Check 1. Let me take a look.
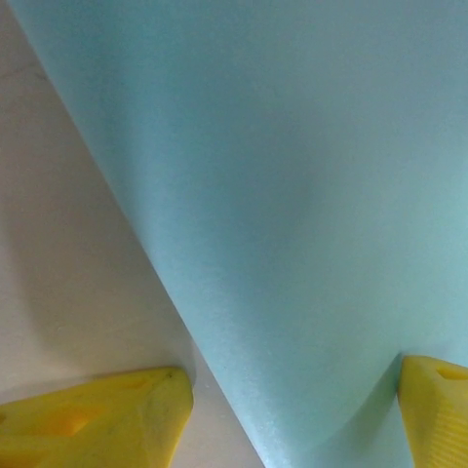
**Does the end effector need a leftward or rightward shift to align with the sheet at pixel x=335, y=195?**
right

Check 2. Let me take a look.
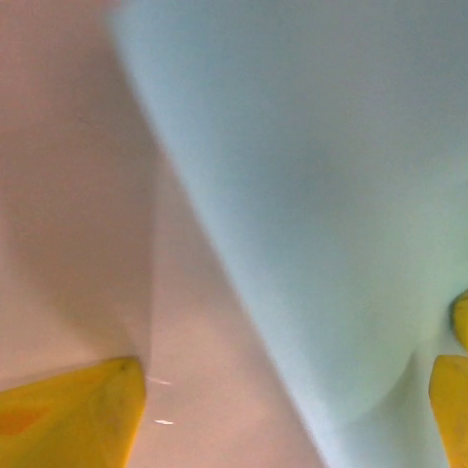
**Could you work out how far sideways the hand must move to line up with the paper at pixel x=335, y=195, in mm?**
13 to the right

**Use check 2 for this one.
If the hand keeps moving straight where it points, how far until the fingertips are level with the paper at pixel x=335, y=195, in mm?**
21

